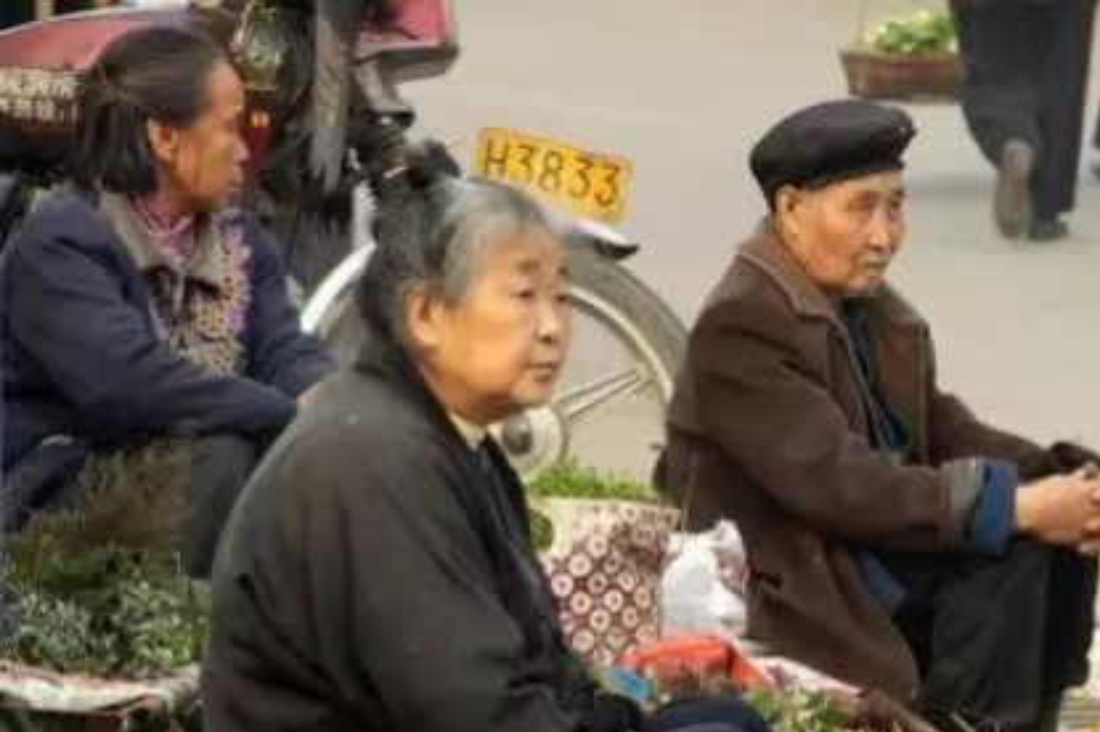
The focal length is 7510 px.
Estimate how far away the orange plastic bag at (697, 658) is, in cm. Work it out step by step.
Edge pixels: (622, 664), (760, 666)
Actual span: about 22.1 cm
Span in pixels = sqrt((760 - 622)^2 + (666 - 664)^2) = 138 px
Depth = focal length * actual span / span in pixels = 7510 * 22.1 / 138 = 1202.7 cm
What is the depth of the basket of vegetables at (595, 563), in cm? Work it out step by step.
Edge pixels: (597, 468), (597, 668)
Actual span: about 33.2 cm
Span in pixels = 668 - 468 = 200 px
Depth = focal length * actual span / span in pixels = 7510 * 33.2 / 200 = 1246.7 cm
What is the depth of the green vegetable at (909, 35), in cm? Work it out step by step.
Edge pixels: (864, 38), (955, 33)
Actual span: about 36.7 cm
Span in pixels = sqrt((955 - 864)^2 + (38 - 33)^2) = 91 px
Depth = focal length * actual span / span in pixels = 7510 * 36.7 / 91 = 3028.8 cm
